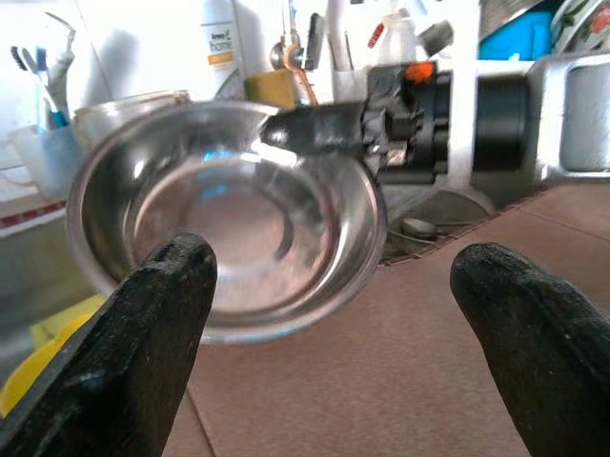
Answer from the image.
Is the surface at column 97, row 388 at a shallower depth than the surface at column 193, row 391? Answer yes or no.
Yes.

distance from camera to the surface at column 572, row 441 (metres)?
About 0.062 m.

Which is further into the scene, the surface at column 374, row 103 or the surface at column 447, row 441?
The surface at column 374, row 103.

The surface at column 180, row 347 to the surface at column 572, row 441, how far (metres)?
About 0.071 m.

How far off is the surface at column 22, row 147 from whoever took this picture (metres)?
About 0.417 m.

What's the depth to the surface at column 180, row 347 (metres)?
About 0.079 m.

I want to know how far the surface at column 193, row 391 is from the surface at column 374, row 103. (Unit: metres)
About 0.166 m.

